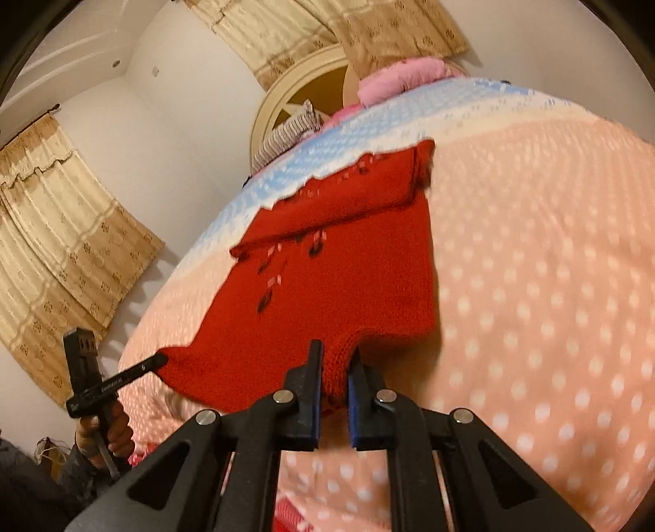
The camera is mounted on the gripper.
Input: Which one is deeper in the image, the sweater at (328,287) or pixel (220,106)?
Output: pixel (220,106)
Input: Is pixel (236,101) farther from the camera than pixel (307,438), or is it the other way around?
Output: pixel (236,101)
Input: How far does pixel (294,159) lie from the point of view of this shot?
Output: around 100 centimetres
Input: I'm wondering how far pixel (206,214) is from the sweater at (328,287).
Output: around 230 centimetres
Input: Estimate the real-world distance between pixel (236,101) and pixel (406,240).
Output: around 219 centimetres
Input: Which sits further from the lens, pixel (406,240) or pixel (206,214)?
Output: pixel (206,214)
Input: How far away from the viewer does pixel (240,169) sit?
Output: around 209 centimetres
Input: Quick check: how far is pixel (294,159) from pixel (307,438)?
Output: around 112 centimetres
